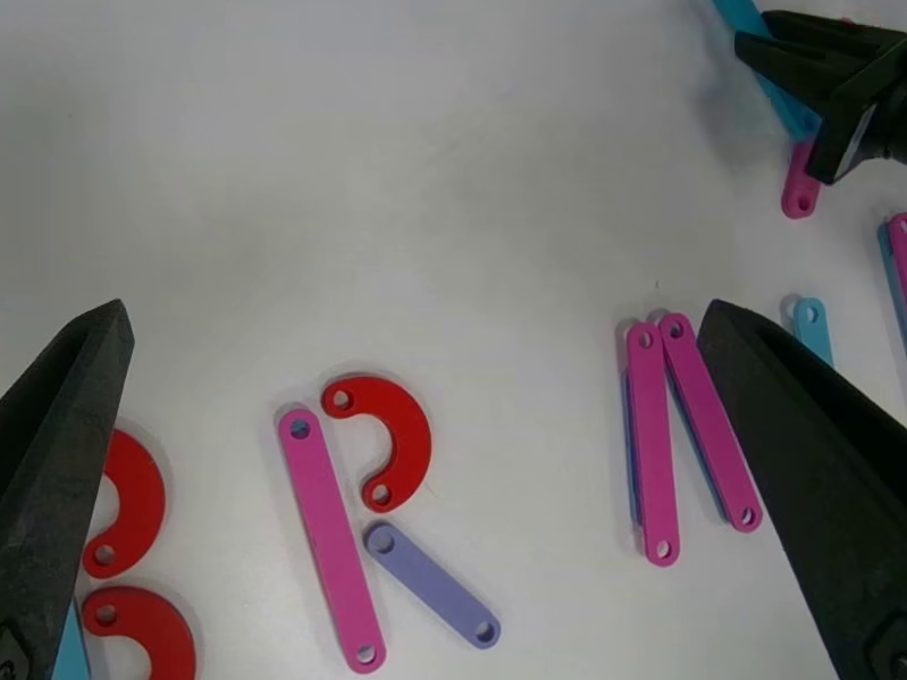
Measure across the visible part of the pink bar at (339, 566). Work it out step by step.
Real span ~ 13.2 cm
Edge pixels: (294, 410), (370, 671)
Span in pixels = sqrt((370 - 294)**2 + (671 - 410)**2) = 272 px
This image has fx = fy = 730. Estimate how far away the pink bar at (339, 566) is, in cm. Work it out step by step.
Depth = focal length * real span / span in pixels = 730 * 13.2 / 272 = 35.4 cm
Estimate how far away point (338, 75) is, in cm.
37.3
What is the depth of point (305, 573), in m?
0.357
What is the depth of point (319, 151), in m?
0.369
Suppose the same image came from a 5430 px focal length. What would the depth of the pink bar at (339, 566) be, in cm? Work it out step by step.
Depth = focal length * real span / span in pixels = 5430 * 13.2 / 272 = 263.5 cm
